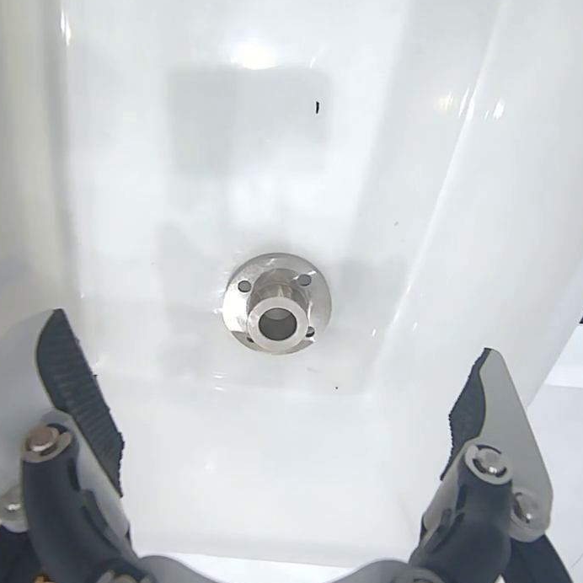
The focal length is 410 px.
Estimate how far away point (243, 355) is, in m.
0.231
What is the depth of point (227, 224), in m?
0.194
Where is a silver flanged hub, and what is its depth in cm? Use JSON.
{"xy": [275, 306], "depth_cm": 18.9}
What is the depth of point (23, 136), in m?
0.169
